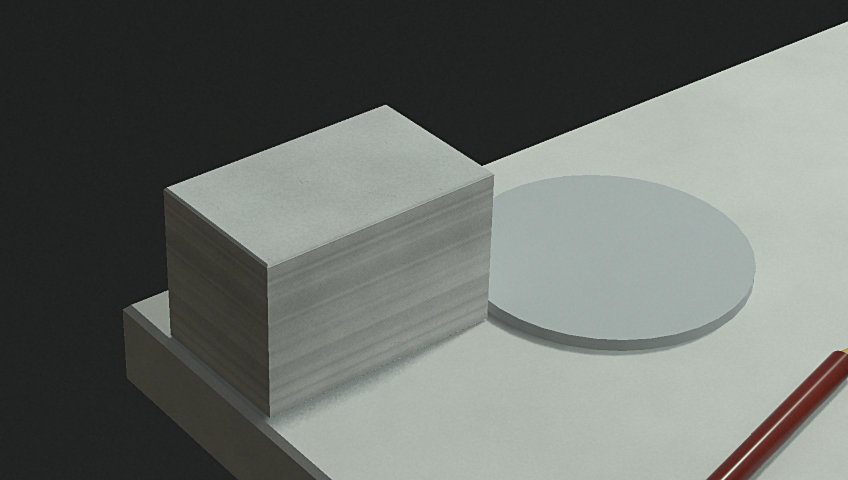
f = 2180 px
From the camera, how far is pixel 0,335 (inches)?
approximately 81.6 inches
From the camera, how far is the block at pixel 328,257 (inches)?
approximately 23.6 inches
From the camera, how far is the coaster at pixel 615,263 (inches)?
approximately 26.7 inches
From the camera, how far is pixel 547,440 (inches)?
approximately 24.0 inches
From the camera, how far is pixel 659,281 (inches)?
approximately 26.4 inches
From the camera, how far is pixel 387,72 (inches)?
approximately 99.4 inches
Say the depth of pixel 656,154. Answer in inches.
approximately 29.2 inches
